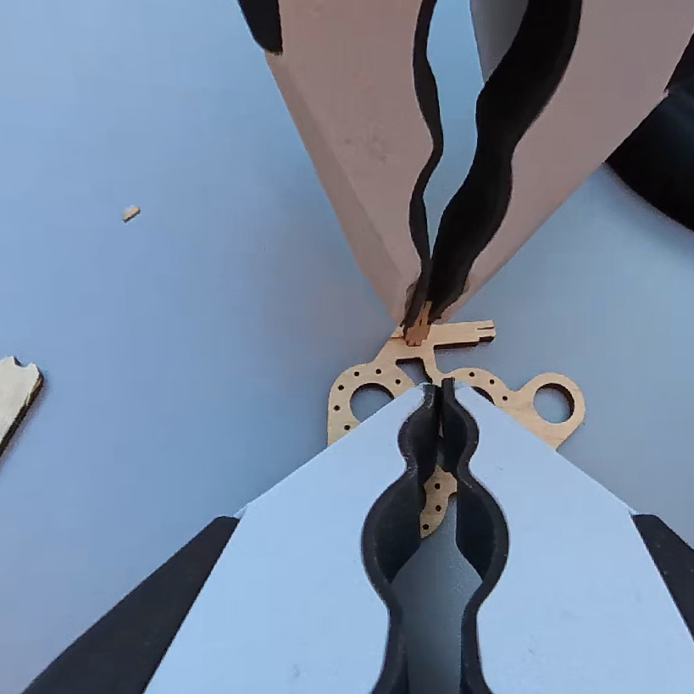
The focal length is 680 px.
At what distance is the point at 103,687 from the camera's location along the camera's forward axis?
0.073 m

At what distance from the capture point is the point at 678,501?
150mm

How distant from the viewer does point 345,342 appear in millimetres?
163

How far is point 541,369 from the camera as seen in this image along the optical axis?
0.163 metres

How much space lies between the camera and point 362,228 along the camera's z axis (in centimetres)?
12.6

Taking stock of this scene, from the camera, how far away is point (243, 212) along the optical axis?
176 mm

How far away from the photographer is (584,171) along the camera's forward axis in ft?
0.384

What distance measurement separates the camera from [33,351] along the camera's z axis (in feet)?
0.514

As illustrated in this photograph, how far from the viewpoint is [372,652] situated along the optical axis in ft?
0.237
